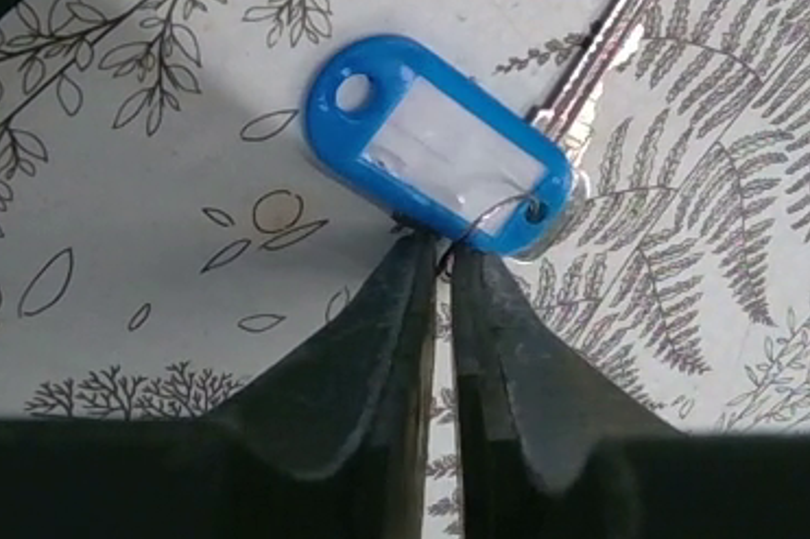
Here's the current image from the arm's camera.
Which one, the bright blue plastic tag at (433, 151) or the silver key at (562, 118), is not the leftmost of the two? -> the silver key
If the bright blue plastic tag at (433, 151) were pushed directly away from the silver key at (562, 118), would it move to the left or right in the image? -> left
